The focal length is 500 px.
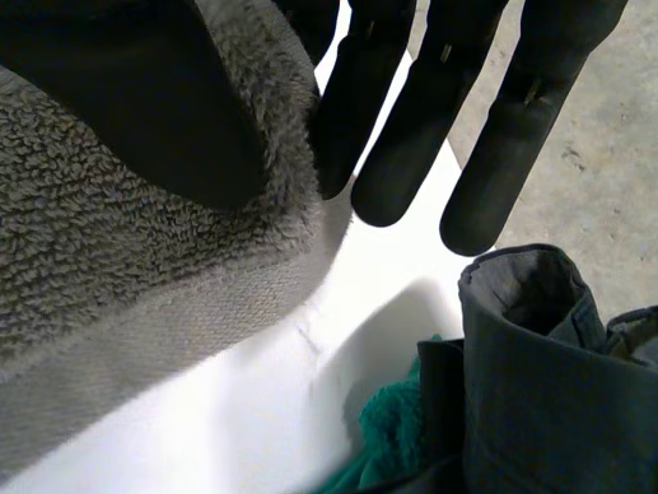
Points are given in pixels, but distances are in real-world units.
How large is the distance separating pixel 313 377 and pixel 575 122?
0.42m

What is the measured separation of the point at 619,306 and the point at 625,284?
2.4 centimetres

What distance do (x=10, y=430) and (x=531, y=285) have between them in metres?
0.23

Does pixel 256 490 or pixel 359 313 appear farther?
pixel 359 313

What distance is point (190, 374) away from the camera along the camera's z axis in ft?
0.54

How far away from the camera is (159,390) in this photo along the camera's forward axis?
0.15m

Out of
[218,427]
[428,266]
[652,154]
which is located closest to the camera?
[218,427]

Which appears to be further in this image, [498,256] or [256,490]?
[498,256]

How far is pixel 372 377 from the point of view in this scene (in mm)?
252

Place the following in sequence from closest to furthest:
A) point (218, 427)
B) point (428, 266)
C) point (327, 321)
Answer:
point (218, 427) < point (327, 321) < point (428, 266)

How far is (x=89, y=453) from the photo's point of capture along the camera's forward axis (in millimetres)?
130

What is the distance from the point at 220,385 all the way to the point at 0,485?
2.82 inches

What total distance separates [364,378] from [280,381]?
62 mm

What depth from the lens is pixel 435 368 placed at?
19.5 cm

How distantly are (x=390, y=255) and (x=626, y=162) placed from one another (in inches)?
12.34

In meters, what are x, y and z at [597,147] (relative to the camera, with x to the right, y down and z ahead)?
(0.263, -0.098, 0.495)

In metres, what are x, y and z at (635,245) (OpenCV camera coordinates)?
(0.305, -0.002, 0.504)

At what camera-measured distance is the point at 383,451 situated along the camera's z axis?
7.72 inches

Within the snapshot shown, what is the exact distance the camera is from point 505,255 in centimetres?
26.9

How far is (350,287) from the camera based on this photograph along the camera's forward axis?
26.4cm

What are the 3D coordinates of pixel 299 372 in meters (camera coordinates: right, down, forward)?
(-0.012, 0.052, 0.209)

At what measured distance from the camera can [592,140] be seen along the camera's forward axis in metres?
0.49

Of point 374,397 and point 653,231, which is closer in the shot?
point 374,397
